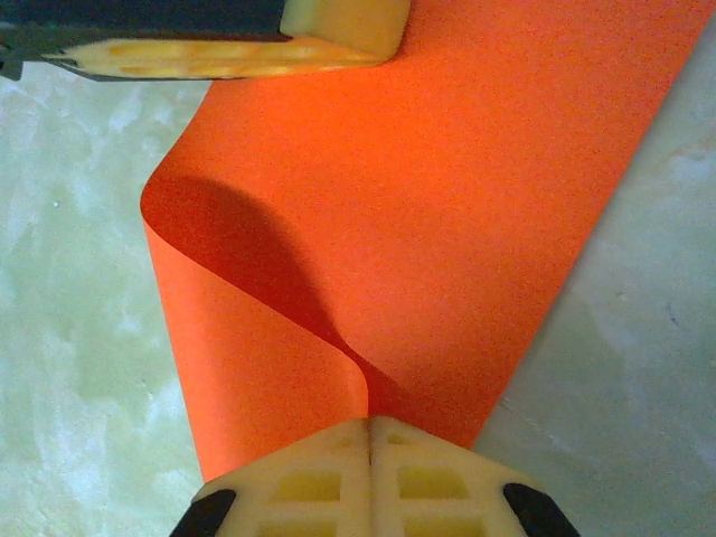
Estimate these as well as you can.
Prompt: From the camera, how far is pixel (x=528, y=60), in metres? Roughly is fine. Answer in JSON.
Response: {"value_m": 0.08}

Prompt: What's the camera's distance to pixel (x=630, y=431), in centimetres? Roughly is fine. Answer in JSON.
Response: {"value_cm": 8}

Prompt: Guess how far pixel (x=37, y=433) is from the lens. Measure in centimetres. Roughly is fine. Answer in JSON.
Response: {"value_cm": 14}

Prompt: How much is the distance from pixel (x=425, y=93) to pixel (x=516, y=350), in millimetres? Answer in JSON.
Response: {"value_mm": 56}

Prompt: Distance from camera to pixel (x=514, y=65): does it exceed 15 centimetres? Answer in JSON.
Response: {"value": false}

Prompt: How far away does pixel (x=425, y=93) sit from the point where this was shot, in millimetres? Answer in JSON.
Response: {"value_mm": 91}

